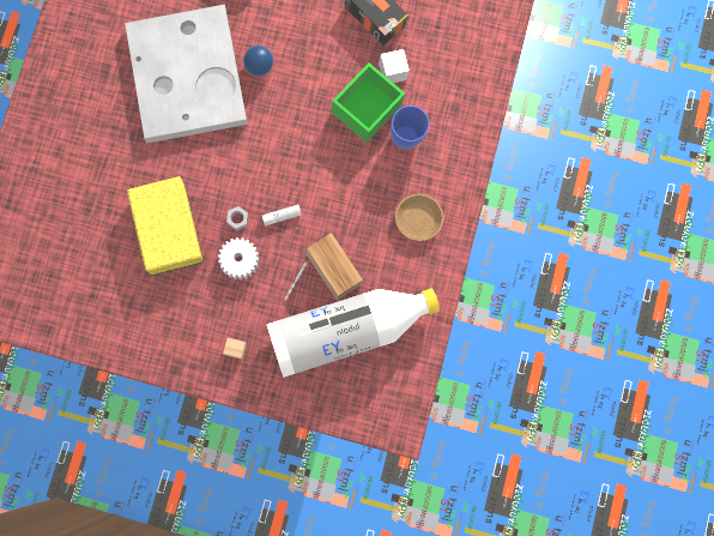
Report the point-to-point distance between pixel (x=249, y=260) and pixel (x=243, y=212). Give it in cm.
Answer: 6.6
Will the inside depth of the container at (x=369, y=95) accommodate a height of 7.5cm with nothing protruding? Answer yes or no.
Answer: No.
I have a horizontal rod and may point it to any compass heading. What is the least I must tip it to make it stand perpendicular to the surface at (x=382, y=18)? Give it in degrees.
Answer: 90
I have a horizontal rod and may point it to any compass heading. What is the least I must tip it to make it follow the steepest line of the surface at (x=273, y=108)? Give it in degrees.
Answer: 0
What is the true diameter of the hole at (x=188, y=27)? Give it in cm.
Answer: 2.1
